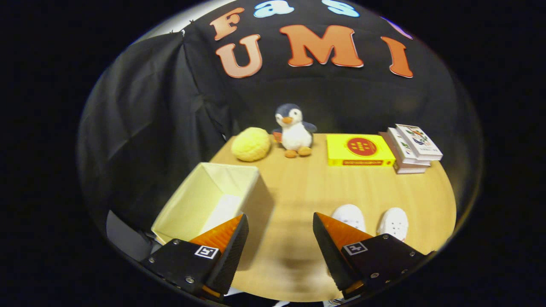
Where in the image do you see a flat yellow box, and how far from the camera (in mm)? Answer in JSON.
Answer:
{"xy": [359, 150], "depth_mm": 436}

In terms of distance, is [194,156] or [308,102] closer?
[308,102]

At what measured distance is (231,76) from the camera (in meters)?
0.67

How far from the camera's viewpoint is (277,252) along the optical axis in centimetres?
25.9

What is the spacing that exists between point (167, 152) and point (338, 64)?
44.20 inches

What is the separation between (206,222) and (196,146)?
0.71 metres

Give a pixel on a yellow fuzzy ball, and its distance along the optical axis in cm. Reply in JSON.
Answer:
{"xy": [251, 144], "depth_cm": 50.6}

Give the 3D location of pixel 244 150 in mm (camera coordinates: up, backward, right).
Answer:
(36, -511, -124)

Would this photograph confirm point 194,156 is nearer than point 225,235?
No

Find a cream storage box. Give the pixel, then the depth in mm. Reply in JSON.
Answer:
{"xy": [213, 194], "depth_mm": 388}

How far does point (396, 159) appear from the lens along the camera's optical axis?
14.20 inches

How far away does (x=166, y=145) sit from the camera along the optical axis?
0.71 metres

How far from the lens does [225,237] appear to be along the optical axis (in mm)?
90

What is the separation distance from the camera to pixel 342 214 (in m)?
0.27

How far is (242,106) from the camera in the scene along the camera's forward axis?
2.674ft

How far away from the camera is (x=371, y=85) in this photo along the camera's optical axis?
0.44 m

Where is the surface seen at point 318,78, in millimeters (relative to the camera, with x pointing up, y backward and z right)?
(427, -526, 190)

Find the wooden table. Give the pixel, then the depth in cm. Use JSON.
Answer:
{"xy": [324, 187], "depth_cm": 39.5}

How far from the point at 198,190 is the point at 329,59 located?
75.9cm

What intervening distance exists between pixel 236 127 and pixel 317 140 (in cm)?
64.6

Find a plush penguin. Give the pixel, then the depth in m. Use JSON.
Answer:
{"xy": [294, 130], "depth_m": 0.495}
